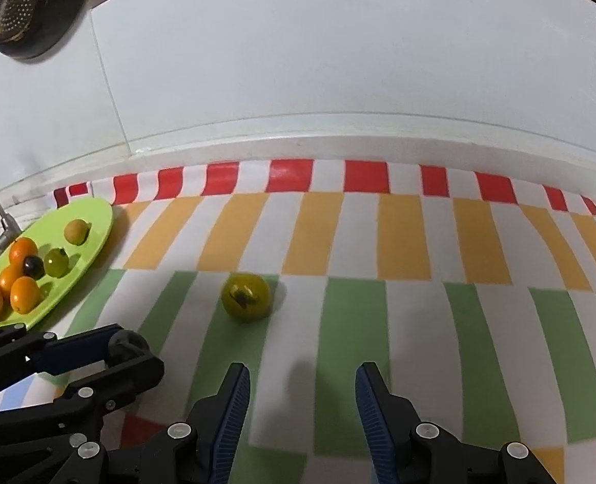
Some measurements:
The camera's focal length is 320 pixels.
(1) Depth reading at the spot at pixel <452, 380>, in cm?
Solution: 14.0
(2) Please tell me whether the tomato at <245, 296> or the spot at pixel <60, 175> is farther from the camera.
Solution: spot at pixel <60, 175>
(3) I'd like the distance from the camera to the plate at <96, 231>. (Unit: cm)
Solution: 27.1
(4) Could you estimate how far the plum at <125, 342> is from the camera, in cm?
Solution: 13.9
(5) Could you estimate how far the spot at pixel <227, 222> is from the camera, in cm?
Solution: 27.2
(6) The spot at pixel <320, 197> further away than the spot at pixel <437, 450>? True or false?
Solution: true
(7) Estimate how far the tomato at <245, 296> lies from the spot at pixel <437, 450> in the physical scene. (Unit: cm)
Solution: 13.2
